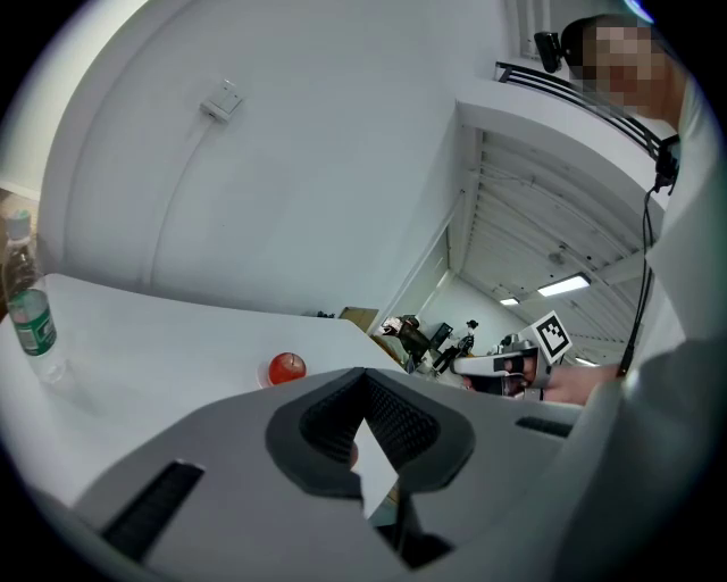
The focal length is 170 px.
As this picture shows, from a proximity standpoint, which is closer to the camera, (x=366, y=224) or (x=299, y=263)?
(x=299, y=263)

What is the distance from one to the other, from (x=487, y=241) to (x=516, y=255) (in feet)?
1.94

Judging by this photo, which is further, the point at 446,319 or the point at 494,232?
the point at 446,319

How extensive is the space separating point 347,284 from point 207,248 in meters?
0.77

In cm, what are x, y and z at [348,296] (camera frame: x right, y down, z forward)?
(-10.8, 4.3, 114.8)

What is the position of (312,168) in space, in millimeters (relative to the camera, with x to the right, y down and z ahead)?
(-173, -410, 498)

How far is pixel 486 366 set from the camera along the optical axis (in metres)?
0.20

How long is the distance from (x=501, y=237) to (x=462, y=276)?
2655 mm

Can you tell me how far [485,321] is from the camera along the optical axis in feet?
14.93

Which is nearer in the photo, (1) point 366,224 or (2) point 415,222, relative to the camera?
(1) point 366,224

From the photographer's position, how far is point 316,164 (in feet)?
1.62

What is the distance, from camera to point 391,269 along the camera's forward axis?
145.6 centimetres

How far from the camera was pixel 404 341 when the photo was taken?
224.4 centimetres

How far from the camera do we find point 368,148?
0.59m

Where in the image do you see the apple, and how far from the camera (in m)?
(286,367), 0.308 m

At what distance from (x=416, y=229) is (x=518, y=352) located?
135.7 centimetres

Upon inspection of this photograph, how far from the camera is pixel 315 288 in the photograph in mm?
855

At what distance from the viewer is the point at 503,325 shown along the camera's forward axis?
4.37m
